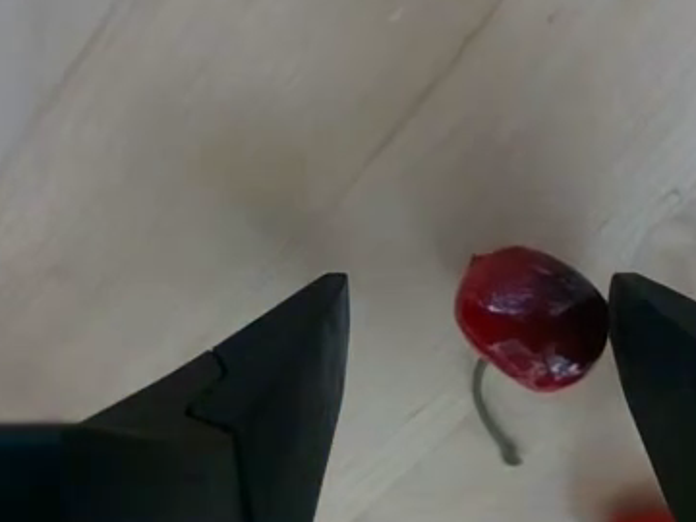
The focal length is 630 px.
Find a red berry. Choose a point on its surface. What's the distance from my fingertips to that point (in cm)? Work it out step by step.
Where the fingertips would meet: pixel (463, 298), depth ~ 11.0 cm
Red berry: pixel (530, 308), depth ~ 9.7 cm
Forward = object depth - fingertip depth = 9.7 - 11.0 = -1.3 cm
Right of the fingertips ~ 0.9 cm
Down from the fingertips ~ -0.1 cm
Total distance = sqrt(forward**2 + right**2 + down**2) = sqrt((-1.3)**2 + 0.9**2 + (-0.1)**2) = 1.6 cm
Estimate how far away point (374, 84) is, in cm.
10.4
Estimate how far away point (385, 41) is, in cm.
10.2
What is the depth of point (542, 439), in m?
0.13
